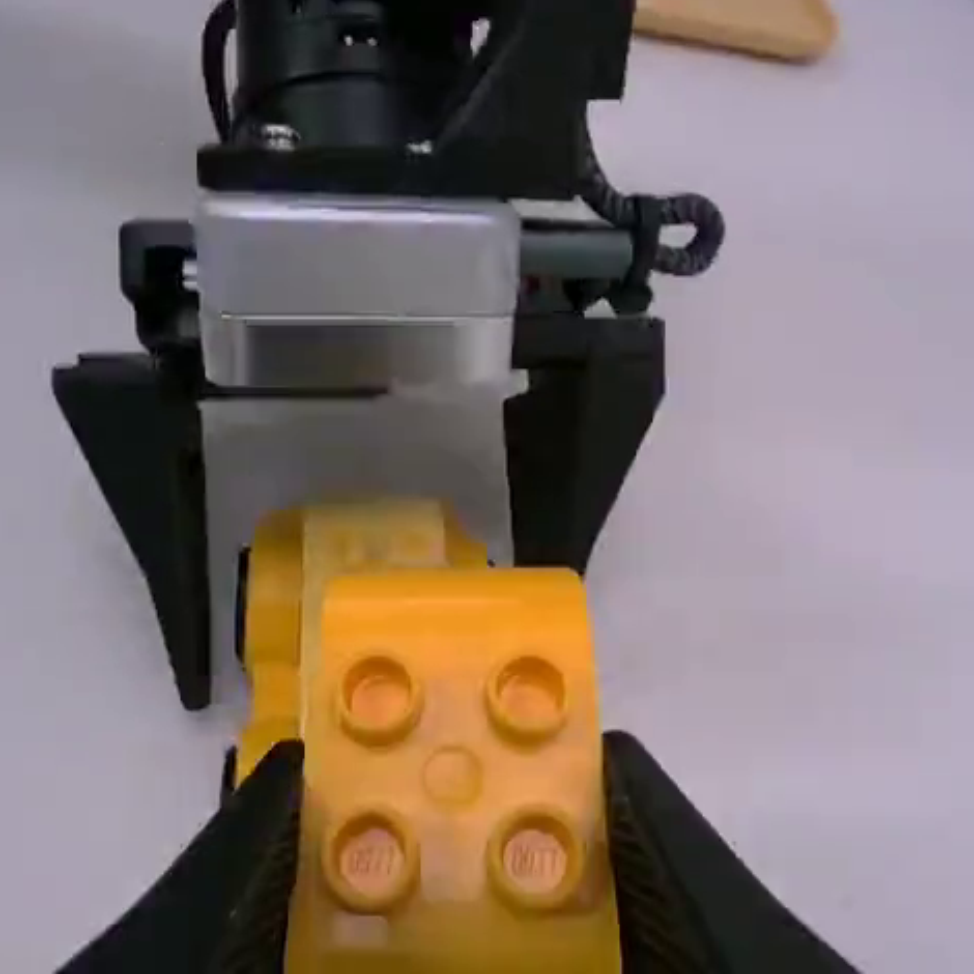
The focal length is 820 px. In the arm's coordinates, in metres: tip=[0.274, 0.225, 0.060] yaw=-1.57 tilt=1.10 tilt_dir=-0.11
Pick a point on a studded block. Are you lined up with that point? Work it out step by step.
Studded block: at (454, 778)
Where the gripper would land, going straight down: (462, 784)
Offset right in the image ≈ -0.002 m
Offset up in the image ≈ -0.001 m
Image right, in the arm's axes = (cos(yaw), sin(yaw)) = (cos(-1.57), sin(-1.57)) = (0.001, -1.000)
Image up, in the arm's axes = (-sin(yaw), cos(yaw)) = (1.000, 0.001)
Move = offset right · image right + offset up · image up = -0.002 · (0.001, -1.000) + (-0.001) · (1.000, 0.001) = (-0.001, 0.002) m
Target = tip + move = (0.274, 0.225) + (-0.001, 0.002) = (0.273, 0.227) m
Length of the move = √((-0.001)² + 0.002²) = 0.002 m
Lined up (within 0.02 m)? 0.002 < 0.02, so yes
